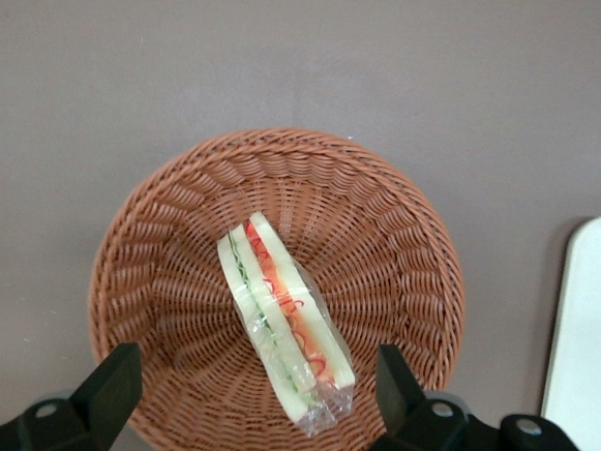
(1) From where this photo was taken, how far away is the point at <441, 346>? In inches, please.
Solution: 12.6 in.
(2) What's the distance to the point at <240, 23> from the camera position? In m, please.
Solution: 0.335 m.
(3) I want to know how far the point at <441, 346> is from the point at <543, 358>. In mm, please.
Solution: 143 mm.
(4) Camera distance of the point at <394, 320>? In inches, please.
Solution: 14.1 in.
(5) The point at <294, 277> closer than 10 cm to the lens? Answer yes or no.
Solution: No.
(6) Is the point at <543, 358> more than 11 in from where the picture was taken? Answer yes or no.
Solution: Yes.
